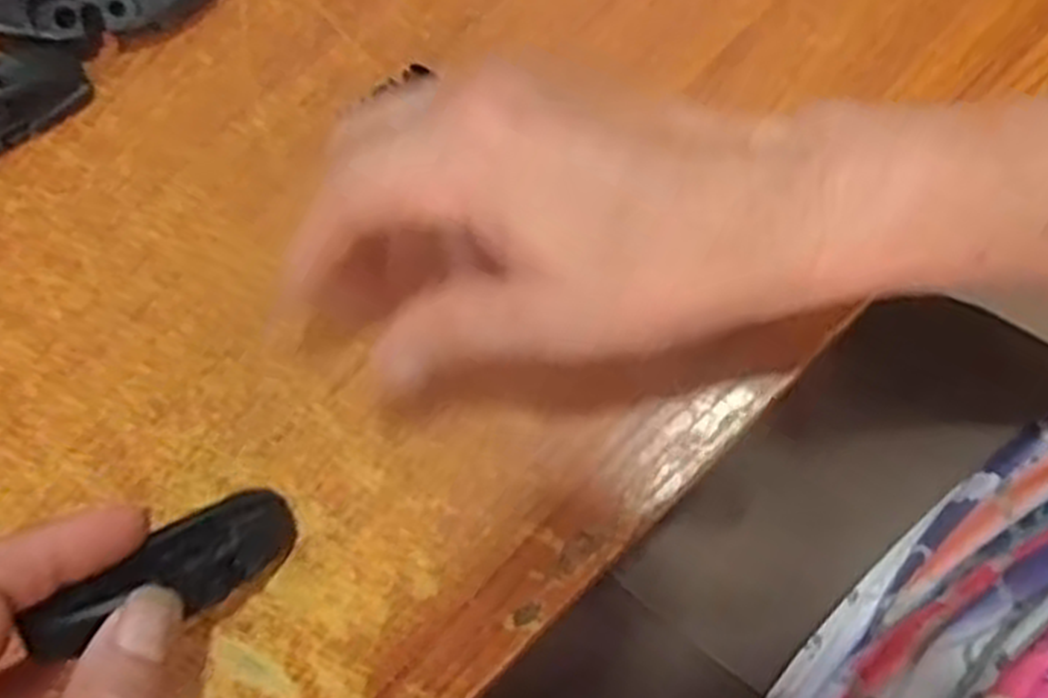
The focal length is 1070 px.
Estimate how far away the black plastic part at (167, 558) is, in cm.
28.8
